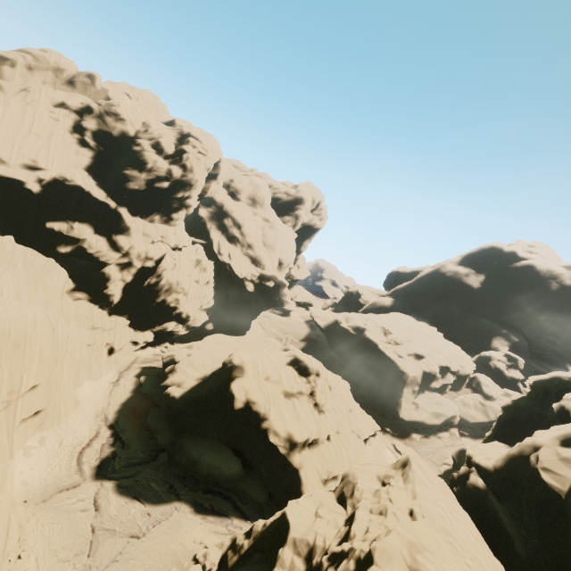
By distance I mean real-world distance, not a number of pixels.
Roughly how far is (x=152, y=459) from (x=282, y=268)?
2196 inches

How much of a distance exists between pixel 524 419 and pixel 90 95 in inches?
2984

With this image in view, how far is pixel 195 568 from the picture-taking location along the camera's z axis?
18.2 metres

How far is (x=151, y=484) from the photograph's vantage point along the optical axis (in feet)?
81.0

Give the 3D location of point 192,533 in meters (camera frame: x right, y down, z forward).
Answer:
(-7.08, 18.81, 21.69)

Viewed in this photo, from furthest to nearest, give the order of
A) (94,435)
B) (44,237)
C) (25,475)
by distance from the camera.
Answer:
(44,237), (94,435), (25,475)

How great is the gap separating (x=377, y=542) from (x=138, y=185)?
48.9m

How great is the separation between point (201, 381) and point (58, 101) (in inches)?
1826

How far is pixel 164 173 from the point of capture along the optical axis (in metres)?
45.3

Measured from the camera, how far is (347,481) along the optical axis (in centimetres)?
2067

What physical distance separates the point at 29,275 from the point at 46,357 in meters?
13.2

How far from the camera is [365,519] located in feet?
54.1

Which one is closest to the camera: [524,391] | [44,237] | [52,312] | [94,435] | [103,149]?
[94,435]

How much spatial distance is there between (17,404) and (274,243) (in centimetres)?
5682

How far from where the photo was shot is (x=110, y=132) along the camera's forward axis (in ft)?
147

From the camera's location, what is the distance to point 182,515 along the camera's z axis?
2302 centimetres

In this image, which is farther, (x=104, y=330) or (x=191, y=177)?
(x=191, y=177)

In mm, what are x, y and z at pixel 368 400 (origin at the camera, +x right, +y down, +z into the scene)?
(16296, 22638, 56375)

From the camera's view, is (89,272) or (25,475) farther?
(89,272)

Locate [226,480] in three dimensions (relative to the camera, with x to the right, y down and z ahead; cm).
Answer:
(-546, 1793, 2627)

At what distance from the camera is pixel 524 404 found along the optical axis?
3338 centimetres

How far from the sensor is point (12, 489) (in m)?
20.6
